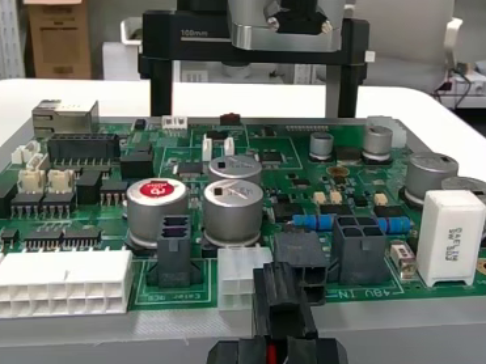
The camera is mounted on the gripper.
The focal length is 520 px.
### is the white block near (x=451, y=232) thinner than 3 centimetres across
Yes

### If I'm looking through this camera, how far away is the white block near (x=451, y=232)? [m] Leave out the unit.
0.142

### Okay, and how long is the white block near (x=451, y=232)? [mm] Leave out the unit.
26

